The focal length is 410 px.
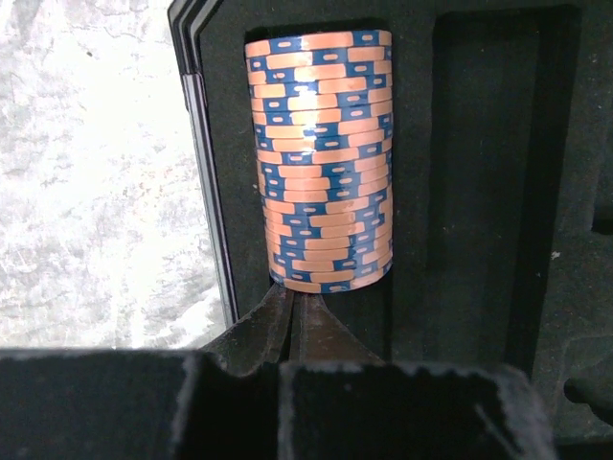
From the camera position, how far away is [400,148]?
0.120 meters

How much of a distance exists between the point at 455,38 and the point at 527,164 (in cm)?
4.8

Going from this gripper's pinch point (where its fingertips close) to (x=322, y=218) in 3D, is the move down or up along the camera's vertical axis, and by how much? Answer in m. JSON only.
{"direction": "up", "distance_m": 0.022}

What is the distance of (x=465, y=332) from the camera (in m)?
0.164

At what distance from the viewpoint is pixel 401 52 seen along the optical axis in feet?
0.364

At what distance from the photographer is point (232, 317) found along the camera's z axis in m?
0.140

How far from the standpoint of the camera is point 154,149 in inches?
6.80

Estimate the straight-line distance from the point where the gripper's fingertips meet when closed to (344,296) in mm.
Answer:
17

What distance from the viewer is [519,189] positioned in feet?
0.462

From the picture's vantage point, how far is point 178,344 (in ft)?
0.683

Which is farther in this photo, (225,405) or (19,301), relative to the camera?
(19,301)

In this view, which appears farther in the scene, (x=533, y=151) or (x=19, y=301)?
(x=19, y=301)

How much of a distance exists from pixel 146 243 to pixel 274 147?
0.105m

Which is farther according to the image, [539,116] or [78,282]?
[78,282]

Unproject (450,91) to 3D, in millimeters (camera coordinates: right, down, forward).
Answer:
(47, -45, 132)

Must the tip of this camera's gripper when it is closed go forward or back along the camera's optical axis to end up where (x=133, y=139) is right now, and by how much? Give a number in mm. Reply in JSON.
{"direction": "forward", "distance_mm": 22}

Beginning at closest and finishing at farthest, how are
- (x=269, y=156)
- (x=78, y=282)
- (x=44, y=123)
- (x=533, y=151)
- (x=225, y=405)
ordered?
(x=225, y=405), (x=269, y=156), (x=533, y=151), (x=44, y=123), (x=78, y=282)

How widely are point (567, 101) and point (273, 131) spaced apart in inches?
3.36

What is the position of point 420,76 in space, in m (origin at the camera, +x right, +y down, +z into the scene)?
(0.032, -0.042, 0.113)

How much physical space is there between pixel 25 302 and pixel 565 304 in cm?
23.1

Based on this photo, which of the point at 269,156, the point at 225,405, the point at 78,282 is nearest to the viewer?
the point at 225,405

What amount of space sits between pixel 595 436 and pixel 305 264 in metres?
0.159

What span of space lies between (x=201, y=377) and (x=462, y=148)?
0.416 ft

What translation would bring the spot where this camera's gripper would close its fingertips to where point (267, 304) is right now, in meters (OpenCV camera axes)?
(-0.007, 0.001, -0.041)

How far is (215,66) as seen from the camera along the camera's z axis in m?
0.112

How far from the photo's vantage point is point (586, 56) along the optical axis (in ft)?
0.366

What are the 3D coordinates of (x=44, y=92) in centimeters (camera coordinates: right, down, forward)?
(-10.3, -5.4, 16.4)
